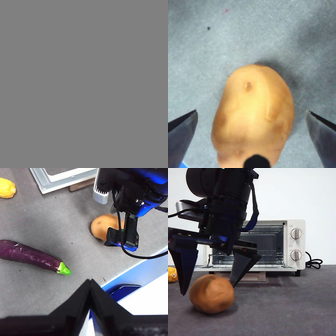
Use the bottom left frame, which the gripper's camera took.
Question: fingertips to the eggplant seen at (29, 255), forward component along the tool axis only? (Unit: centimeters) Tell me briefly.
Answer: 19.1 centimeters along the approach axis.

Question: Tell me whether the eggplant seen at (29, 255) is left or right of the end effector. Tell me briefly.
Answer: Easy: left.

